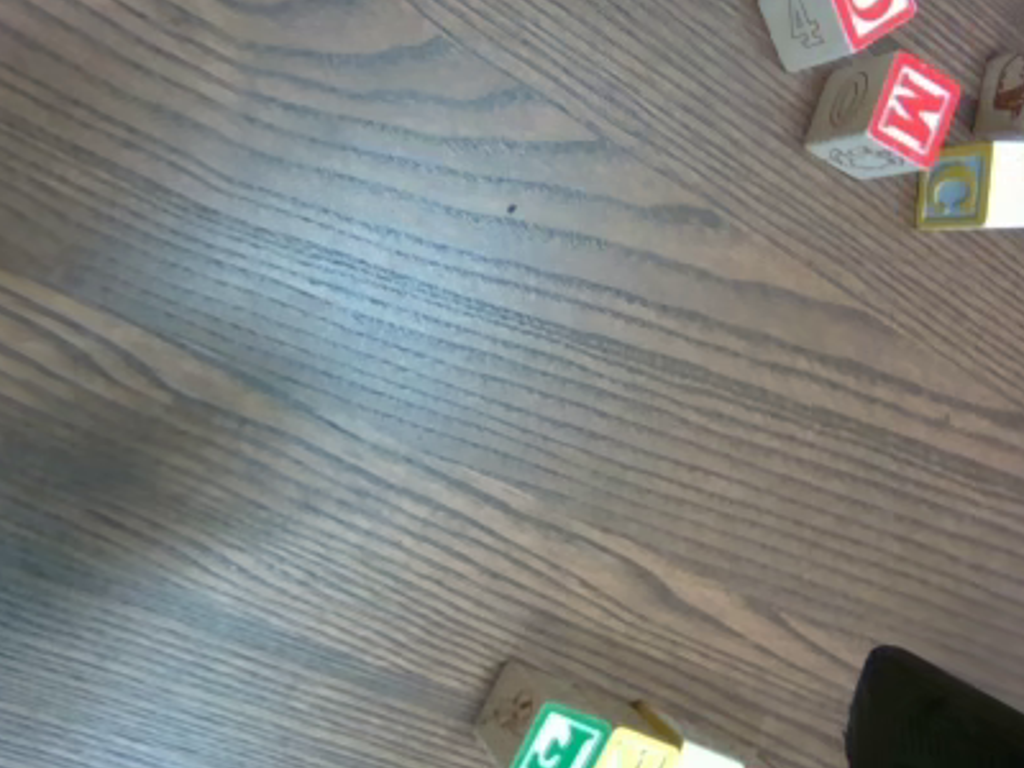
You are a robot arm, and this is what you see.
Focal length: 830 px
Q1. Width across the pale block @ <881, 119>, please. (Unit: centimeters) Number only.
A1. 4.3

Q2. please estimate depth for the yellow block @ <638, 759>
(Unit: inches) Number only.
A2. 11.1

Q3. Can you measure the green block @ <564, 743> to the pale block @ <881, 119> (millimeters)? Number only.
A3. 231

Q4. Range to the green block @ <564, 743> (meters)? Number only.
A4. 0.272

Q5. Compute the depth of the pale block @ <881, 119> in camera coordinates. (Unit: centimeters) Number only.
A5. 27.3

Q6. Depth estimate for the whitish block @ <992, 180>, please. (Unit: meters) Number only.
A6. 0.291

